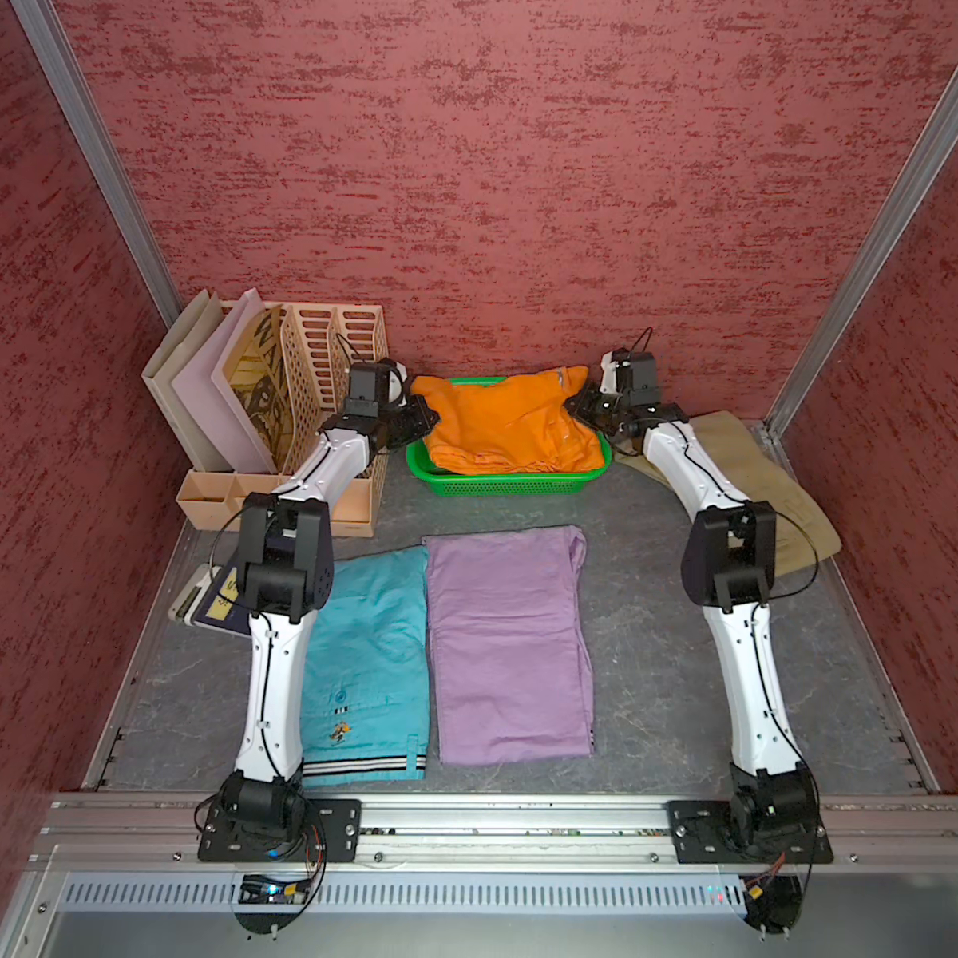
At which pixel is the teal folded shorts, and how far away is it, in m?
(366, 712), 0.823 m
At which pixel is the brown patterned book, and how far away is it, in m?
(255, 375), 0.998 m
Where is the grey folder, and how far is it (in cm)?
(159, 377), 86.8 cm
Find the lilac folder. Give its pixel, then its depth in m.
(235, 445), 0.975 m
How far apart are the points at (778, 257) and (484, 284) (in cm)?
49.9
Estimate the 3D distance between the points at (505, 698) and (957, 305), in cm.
85.1
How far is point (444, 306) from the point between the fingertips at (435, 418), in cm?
20.5
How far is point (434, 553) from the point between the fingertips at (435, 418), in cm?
24.6
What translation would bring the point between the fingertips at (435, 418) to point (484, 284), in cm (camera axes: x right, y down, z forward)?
9.0, -23.0, -4.9
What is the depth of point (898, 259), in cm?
92.3
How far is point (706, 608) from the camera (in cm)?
71.0
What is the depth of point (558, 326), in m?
1.082
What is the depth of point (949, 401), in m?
0.823
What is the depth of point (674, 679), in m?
0.888
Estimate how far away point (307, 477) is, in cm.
68.7
